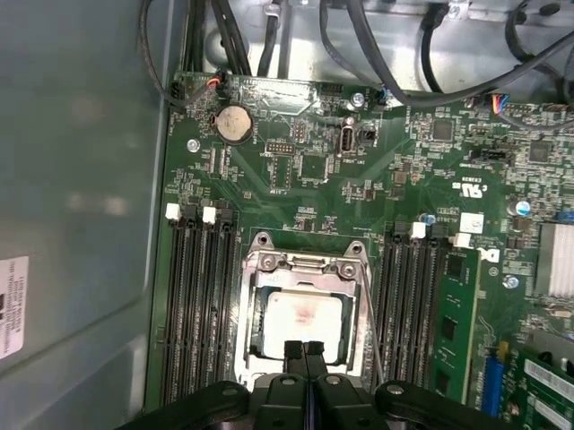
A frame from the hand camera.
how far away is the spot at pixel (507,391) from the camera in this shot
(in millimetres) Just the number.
193
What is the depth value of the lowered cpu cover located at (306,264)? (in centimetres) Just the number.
20.5
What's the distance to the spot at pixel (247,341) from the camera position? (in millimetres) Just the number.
207
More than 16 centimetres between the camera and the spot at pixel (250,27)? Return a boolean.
true
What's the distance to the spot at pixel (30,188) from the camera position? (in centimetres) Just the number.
11.0
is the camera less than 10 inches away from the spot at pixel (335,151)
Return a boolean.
true
